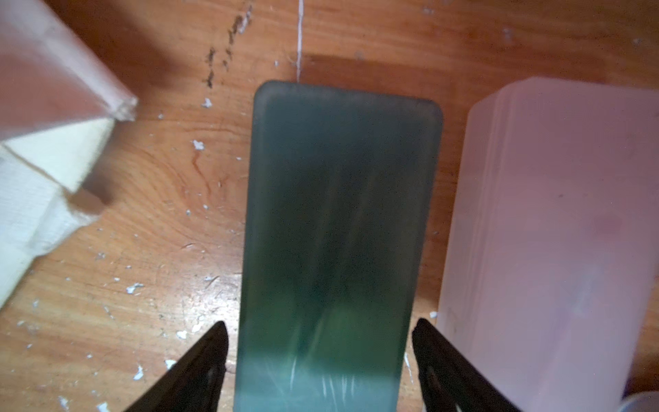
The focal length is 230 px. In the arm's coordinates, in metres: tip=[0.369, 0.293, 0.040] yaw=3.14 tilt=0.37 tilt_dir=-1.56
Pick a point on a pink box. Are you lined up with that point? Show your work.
Pink box: pixel (553, 231)
Spot straight below the gripper: (324, 333)
Offset right in the image ≈ 0.105 m
Offset up in the image ≈ 0.037 m
Image right, in the arm's axes = (cos(yaw), sin(yaw)) = (cos(3.14), sin(3.14)) = (-1.000, 0.002)
Image up, in the arm's axes = (-sin(yaw), cos(yaw)) = (-0.002, -1.000)
Move = offset right · image right + offset up · image up = 0.105 · (-1.000, 0.002) + 0.037 · (-0.002, -1.000) = (-0.105, -0.037) m
Target = tip + move = (0.369, 0.293) + (-0.105, -0.037) = (0.264, 0.256) m
Length of the move = √((-0.105)² + (-0.037)²) = 0.111 m
Lined up (within 0.02 m)? 0.111 ≥ 0.02, so no
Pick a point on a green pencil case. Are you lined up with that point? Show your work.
Green pencil case: pixel (339, 214)
Spot straight below the gripper: (324, 333)
Offset right in the image ≈ 0.004 m
Offset up in the image ≈ 0.048 m
Image right, in the arm's axes = (cos(yaw), sin(yaw)) = (cos(3.14), sin(3.14)) = (-1.000, 0.002)
Image up, in the arm's axes = (-sin(yaw), cos(yaw)) = (-0.002, -1.000)
Move = offset right · image right + offset up · image up = 0.004 · (-1.000, 0.002) + 0.048 · (-0.002, -1.000) = (-0.004, -0.048) m
Target = tip + move = (0.369, 0.293) + (-0.004, -0.048) = (0.365, 0.245) m
Length of the move = √((-0.004)² + (-0.048)²) = 0.048 m
Lined up (within 0.02 m)? 0.048 ≥ 0.02, so no
